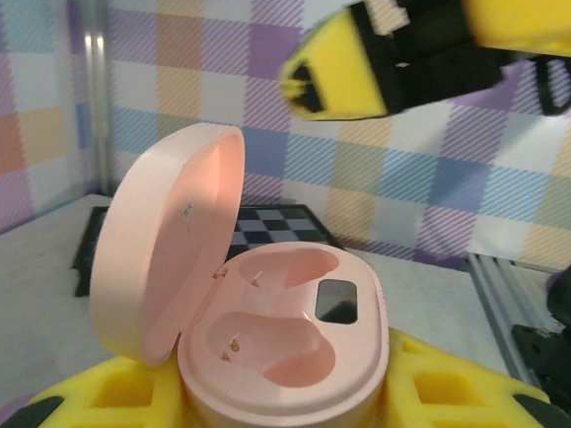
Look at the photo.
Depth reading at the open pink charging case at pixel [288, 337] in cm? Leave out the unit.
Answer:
7
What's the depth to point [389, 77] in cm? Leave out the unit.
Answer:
21
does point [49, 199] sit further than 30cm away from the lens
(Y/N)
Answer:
Y.
